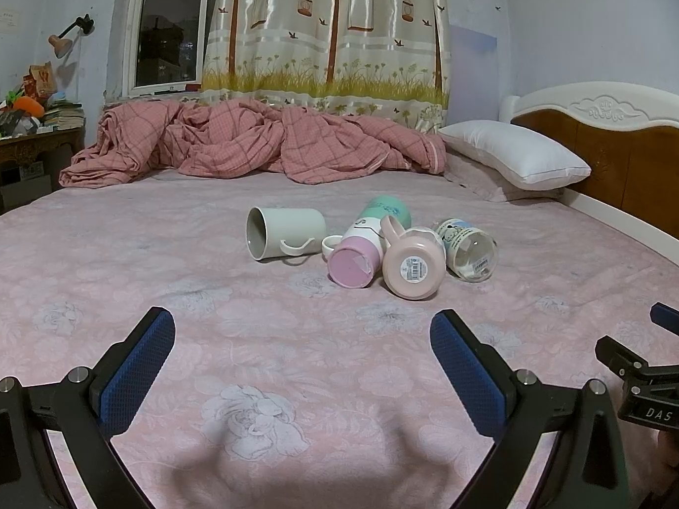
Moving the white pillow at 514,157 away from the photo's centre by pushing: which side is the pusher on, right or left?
Left.

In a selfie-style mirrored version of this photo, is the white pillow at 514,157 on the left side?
Yes.

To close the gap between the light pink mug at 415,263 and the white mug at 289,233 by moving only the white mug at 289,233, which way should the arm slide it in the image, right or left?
Right.

